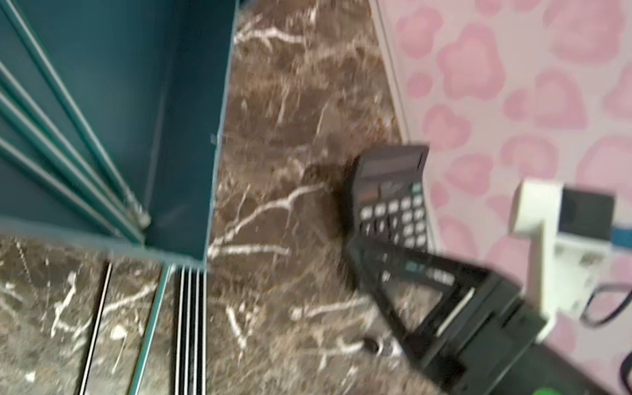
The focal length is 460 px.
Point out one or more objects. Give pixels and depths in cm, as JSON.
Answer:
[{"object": "black calculator", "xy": [387, 200], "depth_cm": 55.2}]

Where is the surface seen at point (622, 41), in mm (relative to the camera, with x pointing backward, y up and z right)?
(-570, 149, 290)

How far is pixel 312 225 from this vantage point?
504 millimetres

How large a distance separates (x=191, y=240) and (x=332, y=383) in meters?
0.357

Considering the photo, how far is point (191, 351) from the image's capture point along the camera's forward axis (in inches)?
15.16

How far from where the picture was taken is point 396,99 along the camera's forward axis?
64.9 cm

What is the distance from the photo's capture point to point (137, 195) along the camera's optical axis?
0.703ft

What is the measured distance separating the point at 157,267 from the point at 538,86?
48.4 cm

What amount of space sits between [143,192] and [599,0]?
0.540m

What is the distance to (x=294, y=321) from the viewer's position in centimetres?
47.3

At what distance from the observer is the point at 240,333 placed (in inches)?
16.85

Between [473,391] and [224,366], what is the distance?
8.42 inches

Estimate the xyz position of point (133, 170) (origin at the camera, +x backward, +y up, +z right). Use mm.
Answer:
(-214, 12, -91)

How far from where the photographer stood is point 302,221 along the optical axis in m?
0.495

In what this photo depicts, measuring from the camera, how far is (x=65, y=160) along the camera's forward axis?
186mm

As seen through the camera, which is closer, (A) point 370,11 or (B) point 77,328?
(B) point 77,328

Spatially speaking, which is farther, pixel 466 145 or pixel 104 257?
pixel 466 145

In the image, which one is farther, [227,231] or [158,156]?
[227,231]
